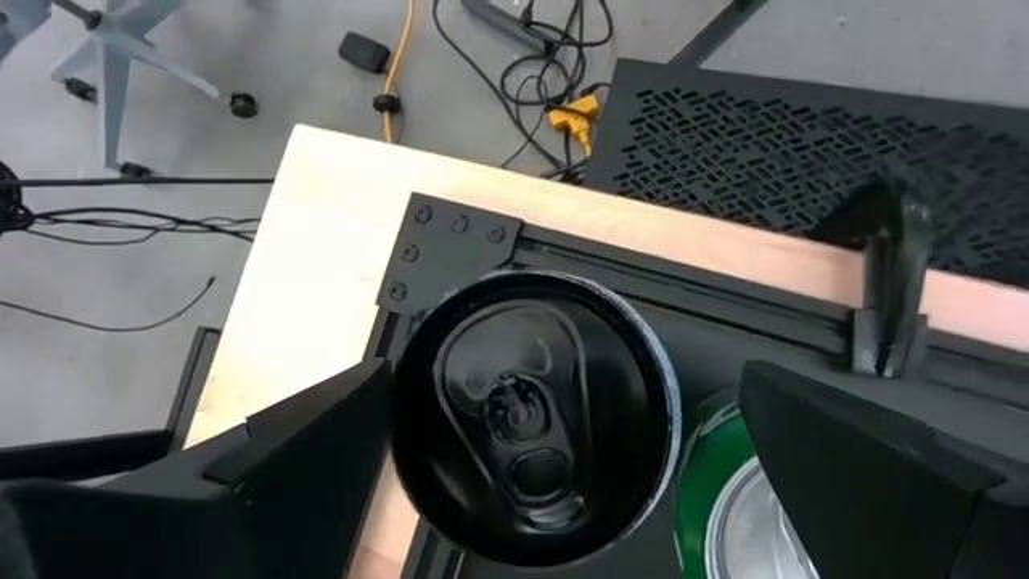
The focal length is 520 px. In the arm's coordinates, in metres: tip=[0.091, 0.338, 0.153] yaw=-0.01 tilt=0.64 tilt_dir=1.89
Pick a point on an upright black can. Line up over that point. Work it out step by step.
Upright black can: at (531, 414)
Spot straight below the gripper: (567, 384)
Gap right in the picture ≈ -0.005 m
Gap up in the picture ≈ -0.006 m
Picture right, in the arm's axes = (cos(yaw), sin(yaw)) = (cos(-0.01), sin(-0.01)) = (1.000, -0.010)
Picture up, in the arm's axes = (-sin(yaw), cos(yaw)) = (0.010, 1.000)
Move = gap right × picture right + gap up × picture up = -0.005 × (1.000, -0.010) + (-0.006) × (0.010, 1.000) = (-0.005, -0.006) m
New position = tip + move = (0.091, 0.338) + (-0.005, -0.006) = (0.086, 0.332) m
Length of the move = √((-0.005)² + (-0.006)²) = 0.008 m
Lined up before the move (within 0.02 m)? 0.008 < 0.02, so yes
